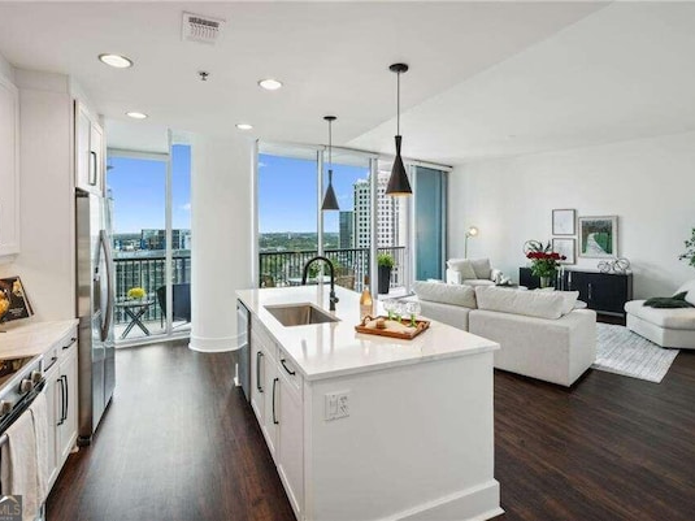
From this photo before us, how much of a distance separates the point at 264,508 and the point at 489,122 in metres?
5.35

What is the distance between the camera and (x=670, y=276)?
6.27 metres

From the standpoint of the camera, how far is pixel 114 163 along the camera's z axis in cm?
569

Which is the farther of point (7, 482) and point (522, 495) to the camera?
point (522, 495)

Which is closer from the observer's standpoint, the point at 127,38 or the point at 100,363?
the point at 127,38

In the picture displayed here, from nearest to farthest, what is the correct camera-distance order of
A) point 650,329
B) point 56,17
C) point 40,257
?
1. point 56,17
2. point 40,257
3. point 650,329

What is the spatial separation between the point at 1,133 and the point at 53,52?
57cm

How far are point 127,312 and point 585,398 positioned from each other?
538cm

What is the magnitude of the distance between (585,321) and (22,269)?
4.60 m

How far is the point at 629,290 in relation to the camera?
20.8ft

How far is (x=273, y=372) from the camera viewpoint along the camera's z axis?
7.98ft

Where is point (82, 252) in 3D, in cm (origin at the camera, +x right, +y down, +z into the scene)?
(-181, -5, 286)

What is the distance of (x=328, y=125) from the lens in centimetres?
421

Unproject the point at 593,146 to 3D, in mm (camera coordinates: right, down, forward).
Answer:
(4290, -1995, 7026)

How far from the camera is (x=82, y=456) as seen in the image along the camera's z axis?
272 centimetres

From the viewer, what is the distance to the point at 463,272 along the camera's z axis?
25.4 feet

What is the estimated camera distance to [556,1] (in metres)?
1.90

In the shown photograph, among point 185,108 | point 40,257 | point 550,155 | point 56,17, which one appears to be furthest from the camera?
point 550,155

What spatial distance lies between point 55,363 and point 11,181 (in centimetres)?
118

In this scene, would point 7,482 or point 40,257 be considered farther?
point 40,257

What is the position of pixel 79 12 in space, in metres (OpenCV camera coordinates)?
(-1.32, -1.23, 2.08)

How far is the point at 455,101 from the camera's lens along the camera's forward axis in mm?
4829

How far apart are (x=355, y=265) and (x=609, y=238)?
4440mm
